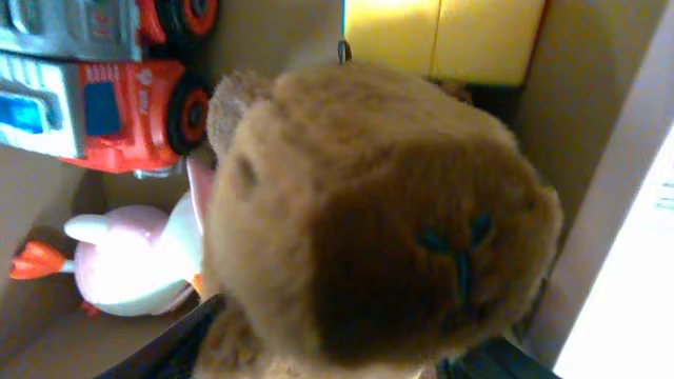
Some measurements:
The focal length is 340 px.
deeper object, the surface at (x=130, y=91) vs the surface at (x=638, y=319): surface at (x=638, y=319)
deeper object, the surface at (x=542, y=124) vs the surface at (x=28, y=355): surface at (x=28, y=355)
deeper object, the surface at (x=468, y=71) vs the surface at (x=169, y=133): surface at (x=169, y=133)
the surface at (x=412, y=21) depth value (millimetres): 88
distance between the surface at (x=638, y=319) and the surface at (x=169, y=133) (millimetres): 237
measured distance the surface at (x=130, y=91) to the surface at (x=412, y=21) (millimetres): 89
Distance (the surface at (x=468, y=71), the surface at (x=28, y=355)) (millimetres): 199
